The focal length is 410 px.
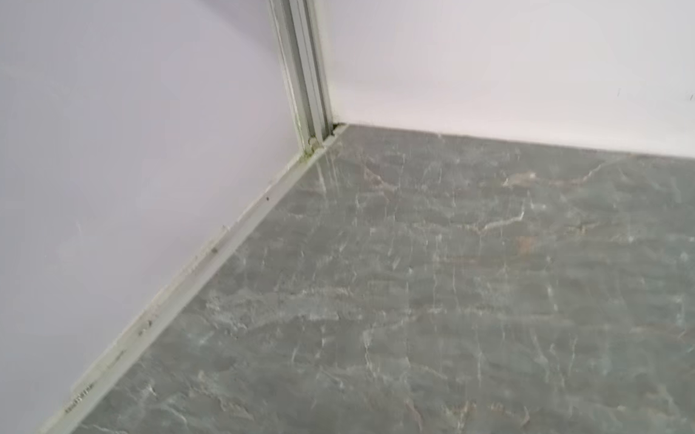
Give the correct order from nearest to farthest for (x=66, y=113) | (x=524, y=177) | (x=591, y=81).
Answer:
(x=66, y=113) → (x=524, y=177) → (x=591, y=81)

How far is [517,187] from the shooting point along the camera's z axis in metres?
0.359

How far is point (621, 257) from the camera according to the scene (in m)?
0.273

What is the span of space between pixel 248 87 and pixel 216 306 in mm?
234

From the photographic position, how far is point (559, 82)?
16.04 inches

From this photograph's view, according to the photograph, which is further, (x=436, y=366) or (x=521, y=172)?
(x=521, y=172)

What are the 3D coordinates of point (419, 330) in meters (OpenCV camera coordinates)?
(0.047, 0.068, 0.254)

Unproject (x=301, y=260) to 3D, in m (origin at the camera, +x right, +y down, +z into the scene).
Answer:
(-0.034, 0.033, 0.326)

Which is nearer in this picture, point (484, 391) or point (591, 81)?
point (484, 391)

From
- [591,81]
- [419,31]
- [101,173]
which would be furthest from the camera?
[419,31]

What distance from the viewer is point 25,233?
0.287m

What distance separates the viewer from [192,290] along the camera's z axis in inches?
12.49

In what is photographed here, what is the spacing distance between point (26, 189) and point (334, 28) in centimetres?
32.7

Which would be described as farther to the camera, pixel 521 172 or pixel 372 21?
pixel 372 21

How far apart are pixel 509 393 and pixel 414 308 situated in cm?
8.1

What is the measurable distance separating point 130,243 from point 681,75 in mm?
501

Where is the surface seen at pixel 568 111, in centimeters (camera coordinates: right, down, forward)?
(23.3, -10.3, 41.6)

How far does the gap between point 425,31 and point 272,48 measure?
0.164m

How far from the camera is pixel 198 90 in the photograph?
0.395m

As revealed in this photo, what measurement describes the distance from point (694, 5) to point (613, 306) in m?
0.272

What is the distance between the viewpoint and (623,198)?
1.065ft

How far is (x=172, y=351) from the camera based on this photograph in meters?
0.275

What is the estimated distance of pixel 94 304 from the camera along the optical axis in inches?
12.87
